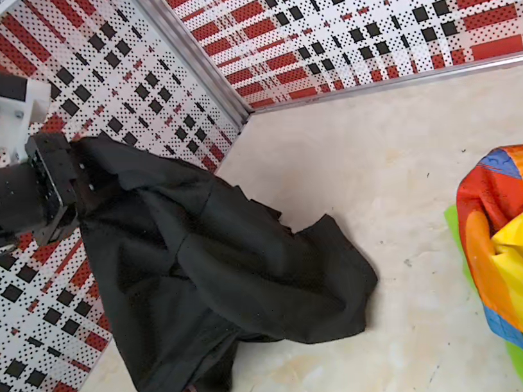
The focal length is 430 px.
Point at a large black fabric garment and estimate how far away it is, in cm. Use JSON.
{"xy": [206, 278], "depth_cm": 37.3}
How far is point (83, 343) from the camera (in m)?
0.707
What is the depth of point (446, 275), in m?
0.418
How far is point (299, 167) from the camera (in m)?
0.668
